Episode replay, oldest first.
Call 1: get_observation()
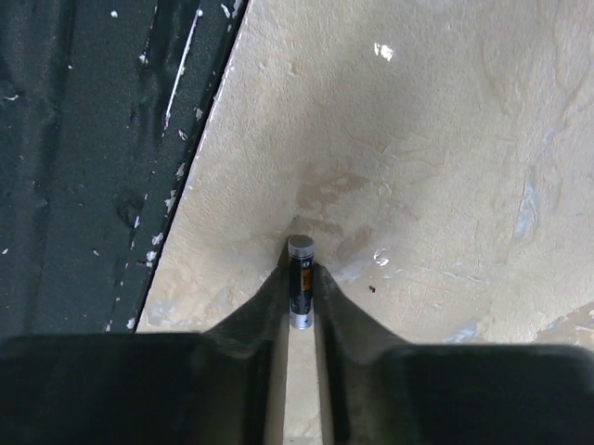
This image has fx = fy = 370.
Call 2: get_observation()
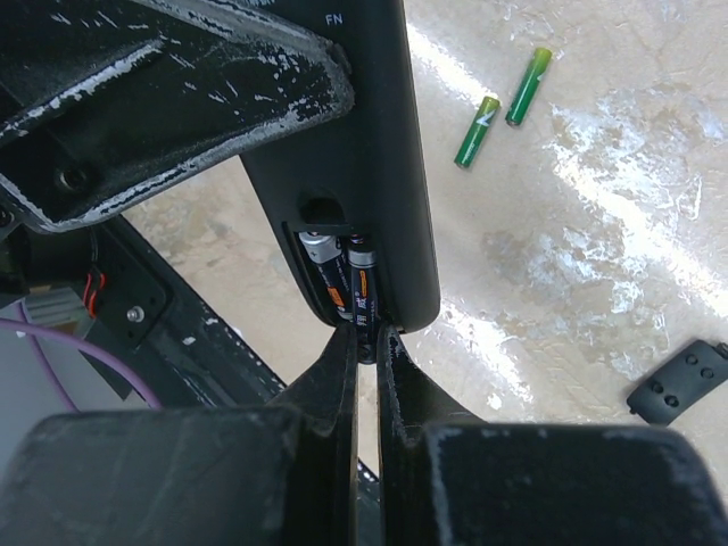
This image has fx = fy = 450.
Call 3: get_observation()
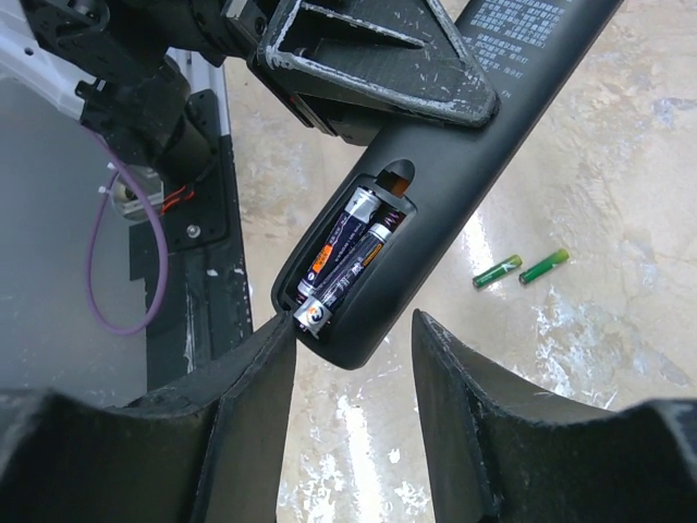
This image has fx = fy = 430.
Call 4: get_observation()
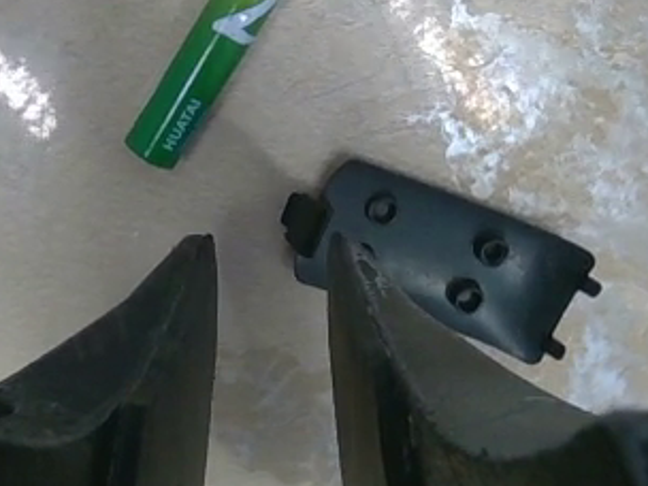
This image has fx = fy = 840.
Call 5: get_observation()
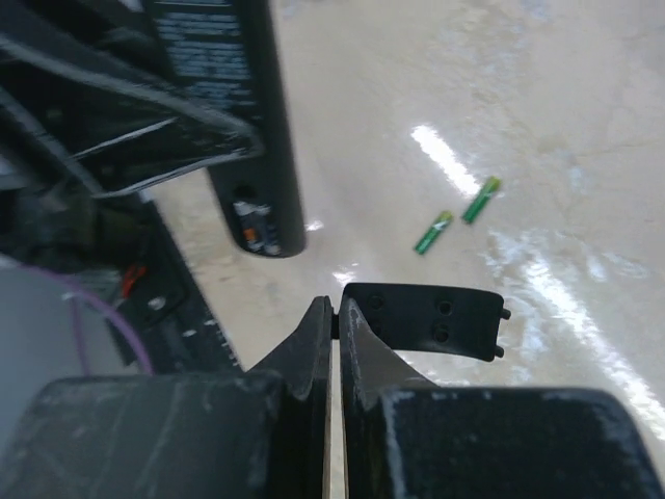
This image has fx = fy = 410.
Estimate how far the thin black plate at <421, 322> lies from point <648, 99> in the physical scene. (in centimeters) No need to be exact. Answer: 30 cm
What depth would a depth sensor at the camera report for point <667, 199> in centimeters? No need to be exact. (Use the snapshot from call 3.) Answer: Approximately 36 cm.
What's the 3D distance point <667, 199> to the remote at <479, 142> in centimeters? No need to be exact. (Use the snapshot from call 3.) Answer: It's about 32 cm.
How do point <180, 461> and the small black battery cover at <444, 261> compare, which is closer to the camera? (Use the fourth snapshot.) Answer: That's point <180, 461>.
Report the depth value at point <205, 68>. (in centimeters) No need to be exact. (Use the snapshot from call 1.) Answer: It's 11 cm away.
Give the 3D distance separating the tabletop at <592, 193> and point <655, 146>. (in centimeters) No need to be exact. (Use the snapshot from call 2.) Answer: Around 4 cm.
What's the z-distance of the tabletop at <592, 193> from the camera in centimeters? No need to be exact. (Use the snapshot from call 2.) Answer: I'd say 27 cm.
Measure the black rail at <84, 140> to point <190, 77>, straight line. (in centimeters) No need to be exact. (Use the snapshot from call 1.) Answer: roughly 4 cm
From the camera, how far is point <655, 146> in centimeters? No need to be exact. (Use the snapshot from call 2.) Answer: I'd say 25 cm.
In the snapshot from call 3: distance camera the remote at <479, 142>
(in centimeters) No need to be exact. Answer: Close to 14 cm.
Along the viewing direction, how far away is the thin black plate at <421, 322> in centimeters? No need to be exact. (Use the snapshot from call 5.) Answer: The thin black plate at <421, 322> sits about 14 cm away.
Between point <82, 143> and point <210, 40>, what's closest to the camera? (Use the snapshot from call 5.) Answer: The closer one is point <210, 40>.
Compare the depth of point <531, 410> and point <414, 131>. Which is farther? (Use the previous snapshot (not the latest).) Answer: I think point <414, 131>.
